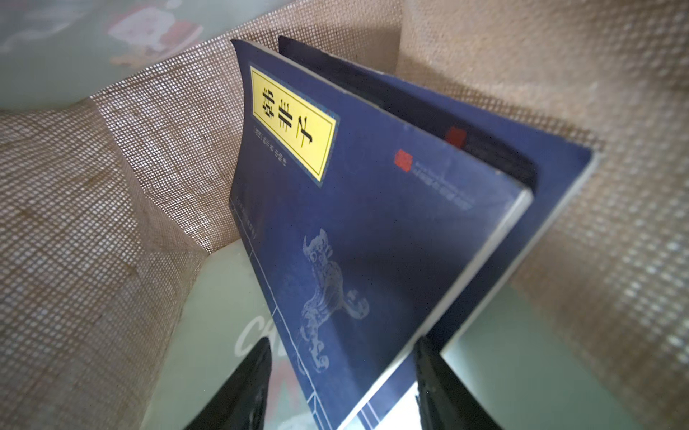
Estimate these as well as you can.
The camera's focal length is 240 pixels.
[request] Depth to point (326, 236), please.
[A] 74 millimetres
[B] 123 millimetres
[C] 205 millimetres
[D] 340 millimetres
[reply] [B] 123 millimetres
[request] Depth to point (203, 75), please.
[A] 332 millimetres
[B] 168 millimetres
[reply] [B] 168 millimetres
[request] Depth to point (488, 201), please.
[A] 35 millimetres
[B] 71 millimetres
[reply] [B] 71 millimetres
[request] Depth to point (364, 132), please.
[A] 47 millimetres
[B] 101 millimetres
[reply] [B] 101 millimetres
[request] Depth to point (246, 209), please.
[A] 187 millimetres
[B] 407 millimetres
[reply] [A] 187 millimetres
